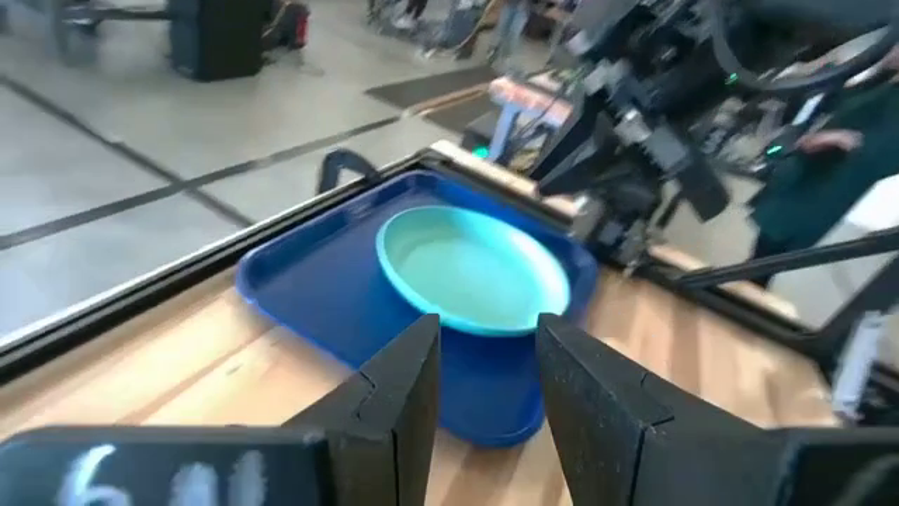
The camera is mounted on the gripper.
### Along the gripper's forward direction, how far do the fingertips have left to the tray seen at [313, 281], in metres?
About 0.383 m.

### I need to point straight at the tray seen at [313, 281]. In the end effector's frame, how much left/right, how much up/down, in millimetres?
170 mm to the left / 149 mm down.

